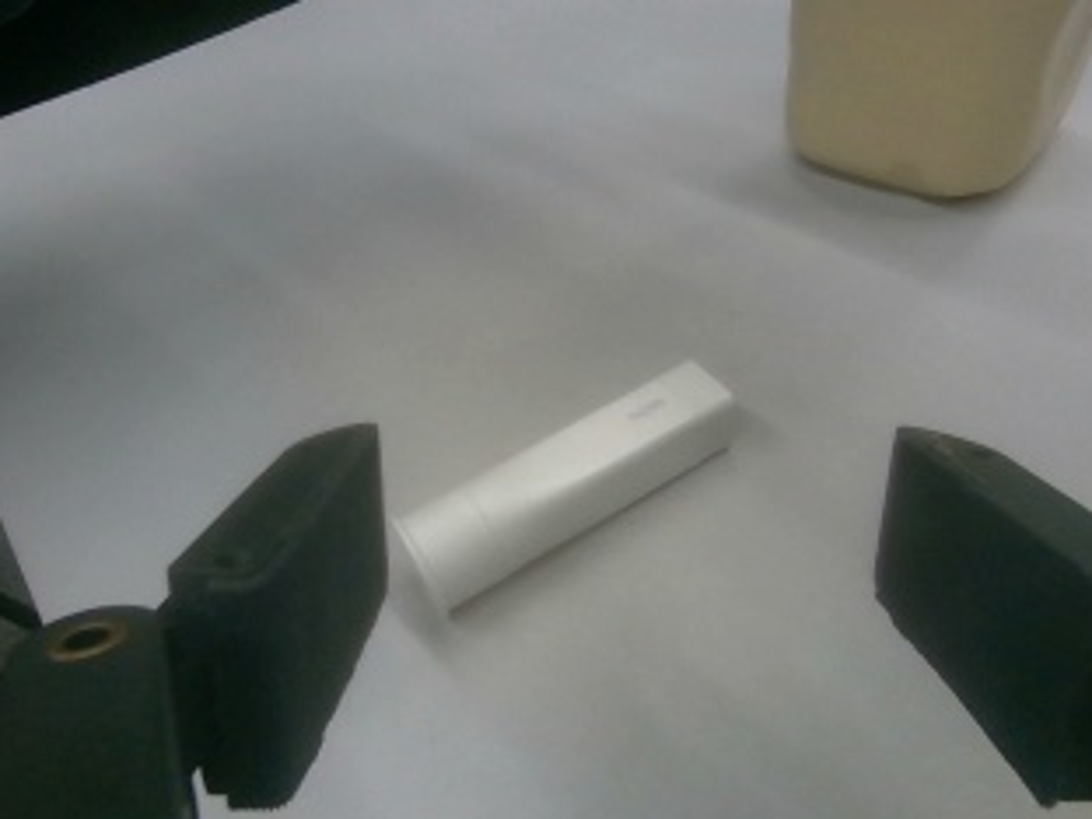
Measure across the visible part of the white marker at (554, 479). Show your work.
Real span ≈ 2.4 cm
Opposite edges: (534, 446), (585, 530)
Span in pixels = √((585 - 534)² + (530 - 446)²) = 98 px
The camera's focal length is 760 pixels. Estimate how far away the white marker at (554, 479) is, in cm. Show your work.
Depth = focal length × real span / span in pixels = 760 × 2.4 / 98 = 18.6 cm
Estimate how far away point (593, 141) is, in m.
0.324
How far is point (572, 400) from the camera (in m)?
0.226
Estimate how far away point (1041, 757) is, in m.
0.073
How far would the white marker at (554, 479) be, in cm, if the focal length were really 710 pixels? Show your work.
Depth = focal length × real span / span in pixels = 710 × 2.4 / 98 = 17.4 cm
